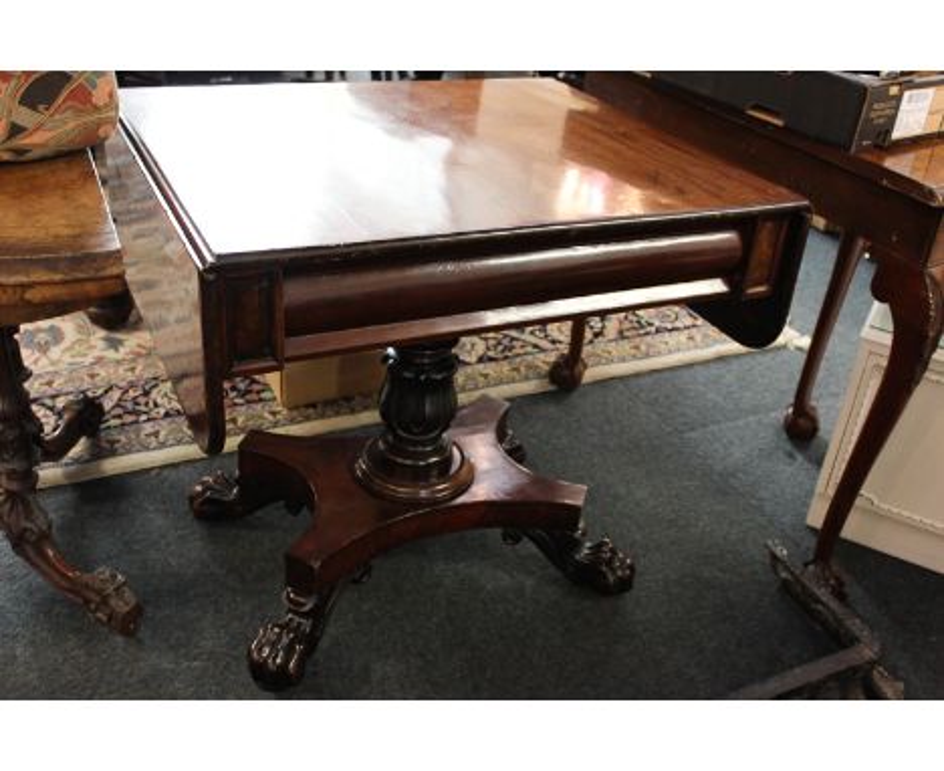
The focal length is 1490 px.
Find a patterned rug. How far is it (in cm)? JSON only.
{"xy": [257, 404], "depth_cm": 284.8}
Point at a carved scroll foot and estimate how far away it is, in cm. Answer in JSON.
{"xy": [581, 558], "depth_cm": 242.8}
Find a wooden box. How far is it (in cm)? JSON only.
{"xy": [327, 378], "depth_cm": 283.5}
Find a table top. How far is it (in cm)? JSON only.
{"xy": [412, 164], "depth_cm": 200.1}
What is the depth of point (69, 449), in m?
2.593
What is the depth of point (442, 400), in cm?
231.1
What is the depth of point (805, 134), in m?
2.295
